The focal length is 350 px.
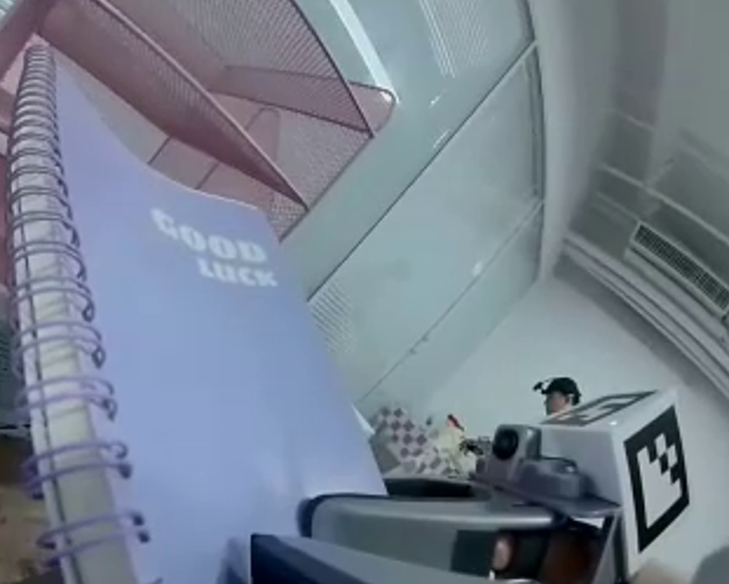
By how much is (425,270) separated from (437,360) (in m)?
1.011

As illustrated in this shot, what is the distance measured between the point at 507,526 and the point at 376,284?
1374mm

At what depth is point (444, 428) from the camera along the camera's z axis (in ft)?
7.027

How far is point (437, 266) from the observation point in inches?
69.31

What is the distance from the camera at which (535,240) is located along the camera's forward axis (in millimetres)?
2520

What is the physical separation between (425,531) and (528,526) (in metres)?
0.046

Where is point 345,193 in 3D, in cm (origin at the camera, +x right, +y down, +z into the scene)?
(-4.8, -30.1, 112.0)

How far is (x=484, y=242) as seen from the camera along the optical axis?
1.974m

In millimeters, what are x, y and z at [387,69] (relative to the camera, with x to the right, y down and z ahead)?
(101, -616, 986)

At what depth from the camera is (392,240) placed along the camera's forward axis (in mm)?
1409

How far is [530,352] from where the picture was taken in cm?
291.6

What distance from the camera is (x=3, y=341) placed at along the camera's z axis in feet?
1.792

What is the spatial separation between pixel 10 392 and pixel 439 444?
2154mm

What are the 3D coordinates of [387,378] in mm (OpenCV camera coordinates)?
(153, 505, 2148)

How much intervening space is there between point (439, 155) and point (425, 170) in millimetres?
77

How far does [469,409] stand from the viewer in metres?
2.874

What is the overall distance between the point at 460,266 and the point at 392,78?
1095 mm

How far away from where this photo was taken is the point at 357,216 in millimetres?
1210
